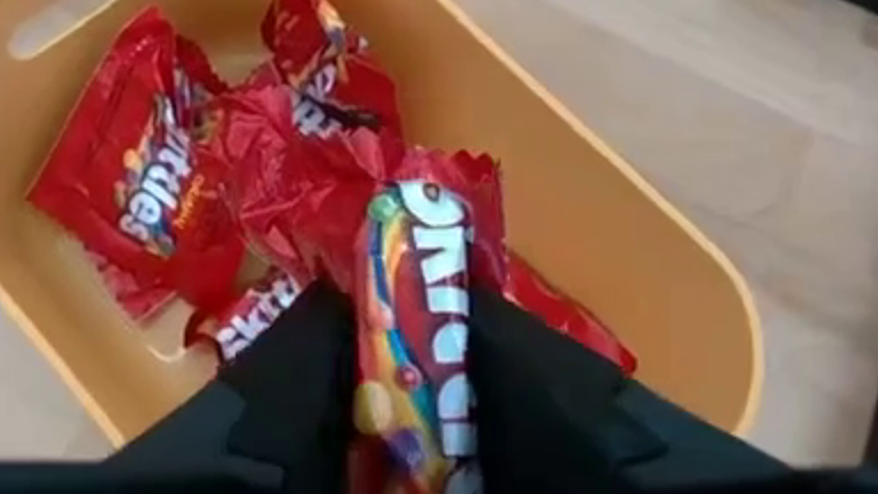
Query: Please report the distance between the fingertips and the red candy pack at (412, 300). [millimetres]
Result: 23 millimeters
